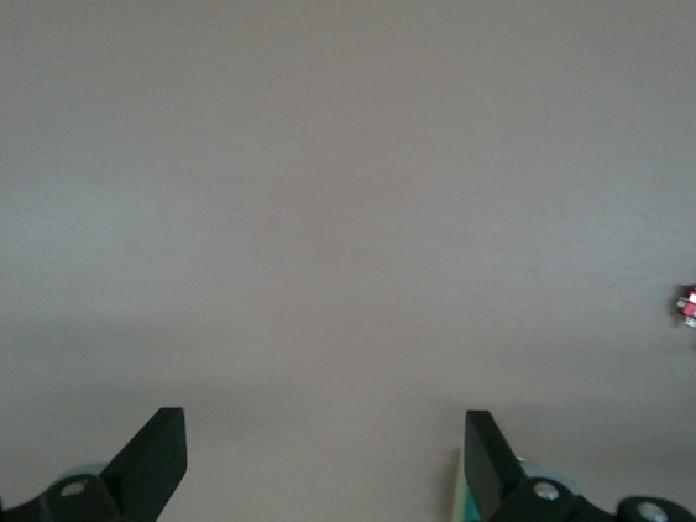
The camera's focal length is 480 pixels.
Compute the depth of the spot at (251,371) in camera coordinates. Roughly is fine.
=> ~403 mm
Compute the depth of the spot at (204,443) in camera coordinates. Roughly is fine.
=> ~400 mm
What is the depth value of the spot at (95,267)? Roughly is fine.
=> ~407 mm
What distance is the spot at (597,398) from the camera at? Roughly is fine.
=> ~402 mm
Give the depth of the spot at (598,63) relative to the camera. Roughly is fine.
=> ~414 mm
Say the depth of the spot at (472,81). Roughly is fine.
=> ~413 mm
